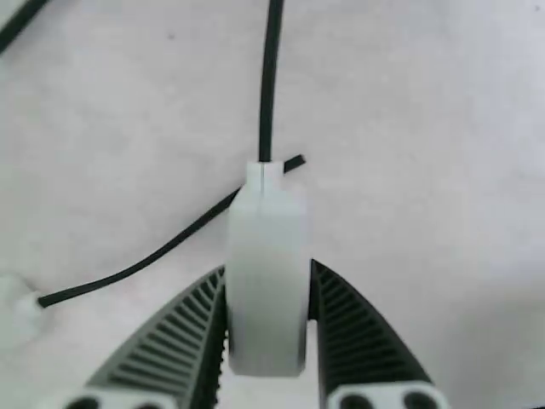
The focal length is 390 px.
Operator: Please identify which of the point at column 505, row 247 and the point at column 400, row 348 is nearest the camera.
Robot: the point at column 400, row 348
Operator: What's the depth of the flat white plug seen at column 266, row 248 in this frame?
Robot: 10.4 cm
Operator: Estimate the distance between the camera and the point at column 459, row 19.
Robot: 10.3 cm
